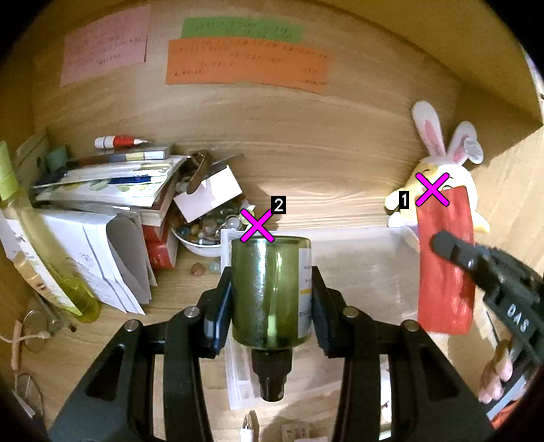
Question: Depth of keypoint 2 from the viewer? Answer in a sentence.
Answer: It's roughly 13.9 inches from the lens.

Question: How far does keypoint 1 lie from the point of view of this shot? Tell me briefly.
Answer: 10.6 inches, roughly.

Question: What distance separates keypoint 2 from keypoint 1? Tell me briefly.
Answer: Straight line: 12.2 inches.

